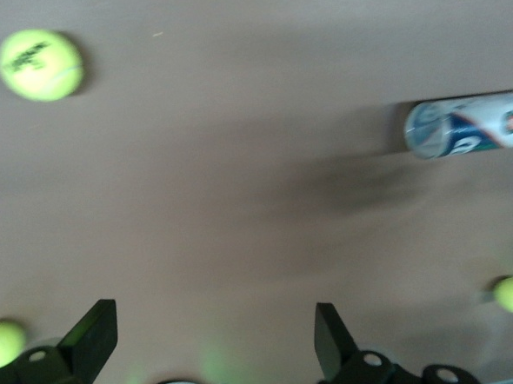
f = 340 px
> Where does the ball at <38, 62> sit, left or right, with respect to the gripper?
Left.
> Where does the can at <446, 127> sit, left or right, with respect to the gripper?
Right.
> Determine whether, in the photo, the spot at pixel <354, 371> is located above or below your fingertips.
Below.
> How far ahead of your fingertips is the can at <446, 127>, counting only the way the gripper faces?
272 millimeters.
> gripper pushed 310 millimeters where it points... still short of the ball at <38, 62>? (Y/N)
N.
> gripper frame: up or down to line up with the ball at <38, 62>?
Up.
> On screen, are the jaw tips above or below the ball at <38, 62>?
Below.
